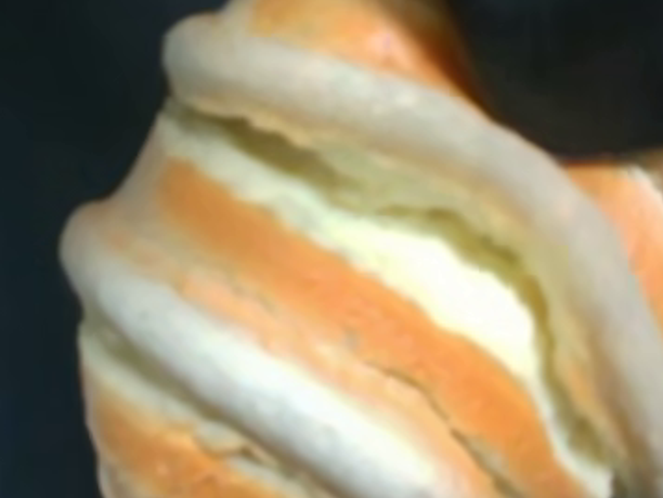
> How much distance separates the camera from point (x=36, y=318)? Roughly is fine.
Looks like 33 cm.
> Work out how far point (x=39, y=380) is from point (x=36, y=318). Roughly is fine.
Straight line: 2 cm.
> how far away is point (x=56, y=287) from point (x=88, y=138)
Roughly is fine.
I get 5 cm.
> Is point (x=51, y=36) out past 21 cm from the camera? Yes or no?
yes
